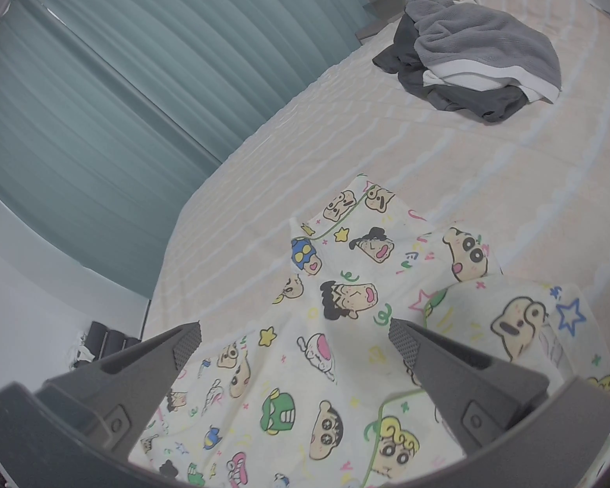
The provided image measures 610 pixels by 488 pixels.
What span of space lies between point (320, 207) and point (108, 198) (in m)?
1.704

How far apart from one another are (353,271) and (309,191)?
19.3 cm

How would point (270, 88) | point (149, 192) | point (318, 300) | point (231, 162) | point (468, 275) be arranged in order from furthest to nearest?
point (149, 192), point (270, 88), point (231, 162), point (318, 300), point (468, 275)

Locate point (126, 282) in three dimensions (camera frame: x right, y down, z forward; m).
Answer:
(-1.762, 0.428, 1.582)

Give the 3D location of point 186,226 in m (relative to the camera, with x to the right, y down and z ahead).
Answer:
(-0.513, -0.066, 0.794)

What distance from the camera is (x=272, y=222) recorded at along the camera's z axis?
0.376 metres

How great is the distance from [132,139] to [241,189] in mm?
1072

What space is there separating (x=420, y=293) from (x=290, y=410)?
0.167 metres

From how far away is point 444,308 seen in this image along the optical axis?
0.432ft

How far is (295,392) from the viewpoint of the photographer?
18.3cm

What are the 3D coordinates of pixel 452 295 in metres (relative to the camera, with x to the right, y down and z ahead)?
(0.108, 0.039, 0.131)

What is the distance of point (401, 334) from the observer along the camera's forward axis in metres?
0.096

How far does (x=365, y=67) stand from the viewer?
0.515m

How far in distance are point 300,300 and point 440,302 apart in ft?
0.476

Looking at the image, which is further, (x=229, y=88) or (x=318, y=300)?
(x=229, y=88)

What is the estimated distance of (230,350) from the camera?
0.253 m

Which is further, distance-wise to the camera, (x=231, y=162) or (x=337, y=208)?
(x=231, y=162)

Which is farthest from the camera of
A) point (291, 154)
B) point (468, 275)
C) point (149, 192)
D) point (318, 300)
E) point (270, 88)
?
point (149, 192)

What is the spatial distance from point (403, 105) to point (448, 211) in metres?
0.251

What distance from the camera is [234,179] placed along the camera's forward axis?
0.697m

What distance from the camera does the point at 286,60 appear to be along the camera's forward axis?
3.056ft

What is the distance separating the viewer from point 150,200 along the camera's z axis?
1233 mm

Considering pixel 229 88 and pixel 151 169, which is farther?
pixel 151 169
